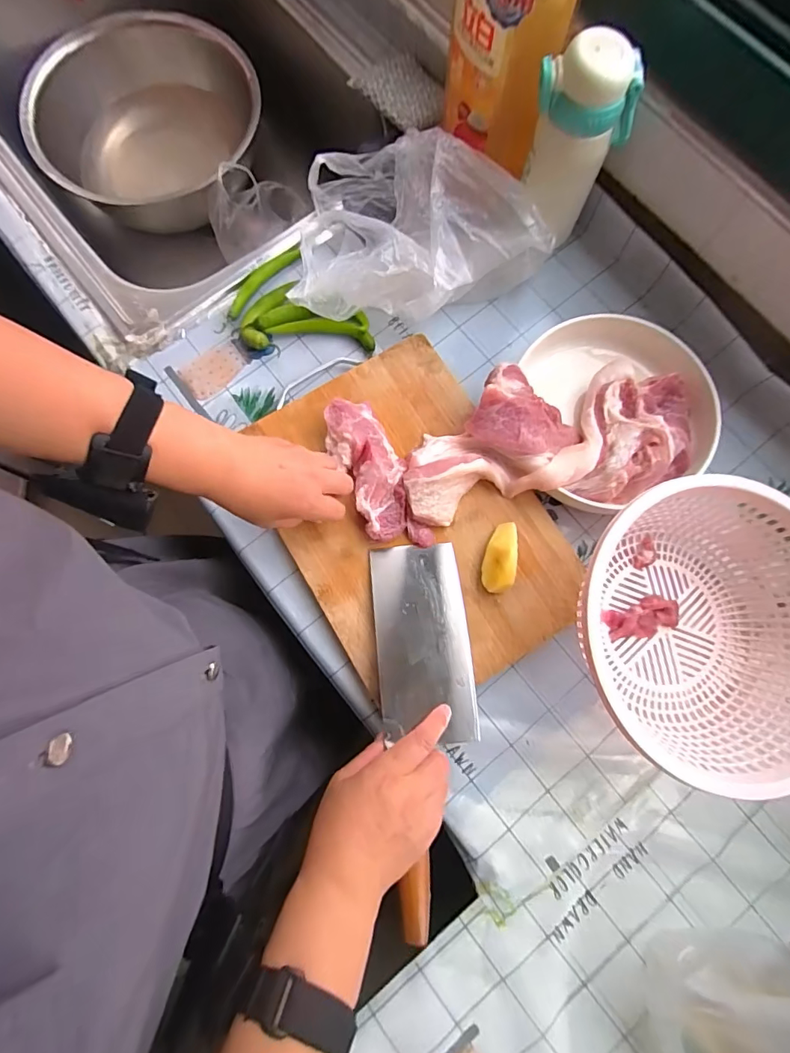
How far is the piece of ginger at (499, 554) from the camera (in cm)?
44.2
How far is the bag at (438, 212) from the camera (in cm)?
49.2
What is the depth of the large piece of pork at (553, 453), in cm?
45.5
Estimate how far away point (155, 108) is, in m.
0.656
